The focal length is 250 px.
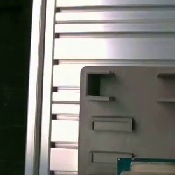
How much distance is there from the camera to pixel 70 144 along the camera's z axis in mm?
383

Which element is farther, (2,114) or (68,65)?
(2,114)

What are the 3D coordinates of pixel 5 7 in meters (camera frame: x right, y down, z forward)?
(-0.441, -0.431, 1.384)

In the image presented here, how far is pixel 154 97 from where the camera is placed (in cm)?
34.2

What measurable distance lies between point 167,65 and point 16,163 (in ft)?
3.91

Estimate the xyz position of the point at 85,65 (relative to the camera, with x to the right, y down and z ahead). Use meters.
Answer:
(-0.002, -0.034, 0.382)

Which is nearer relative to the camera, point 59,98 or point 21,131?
point 59,98

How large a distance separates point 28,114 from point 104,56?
0.14 m

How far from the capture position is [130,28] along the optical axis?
0.37 metres

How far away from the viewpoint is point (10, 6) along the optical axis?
1.38m

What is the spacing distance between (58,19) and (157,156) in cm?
25.0

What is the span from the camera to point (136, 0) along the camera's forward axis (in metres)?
0.36

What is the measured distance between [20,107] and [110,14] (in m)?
1.08

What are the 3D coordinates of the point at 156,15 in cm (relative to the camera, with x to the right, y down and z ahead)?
(10.1, -10.6, 35.7)

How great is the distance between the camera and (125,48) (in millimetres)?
367

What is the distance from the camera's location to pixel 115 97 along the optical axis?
350mm

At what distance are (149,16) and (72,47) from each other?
12.4cm

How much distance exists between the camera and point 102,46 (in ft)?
1.23

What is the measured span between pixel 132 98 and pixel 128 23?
4.46 inches

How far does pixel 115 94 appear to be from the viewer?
0.35 m

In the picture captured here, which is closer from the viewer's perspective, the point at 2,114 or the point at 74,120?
the point at 74,120
